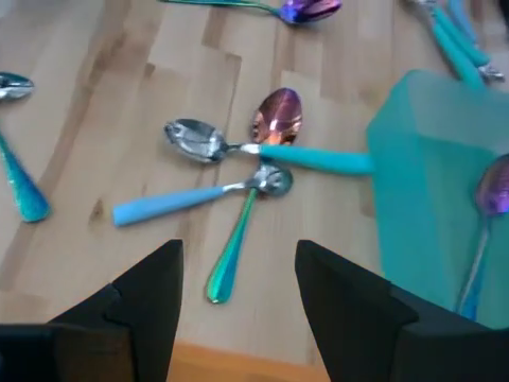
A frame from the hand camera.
If you numbered the long thin handle near column 31, row 202 and the pale blue handle near column 151, row 207 from left to right, which would get number 1: the long thin handle near column 31, row 202 or the pale blue handle near column 151, row 207?
the long thin handle
Which sideways error, left or right from the camera's view, does the long thin handle near column 31, row 202 have when the gripper is the reference?
left
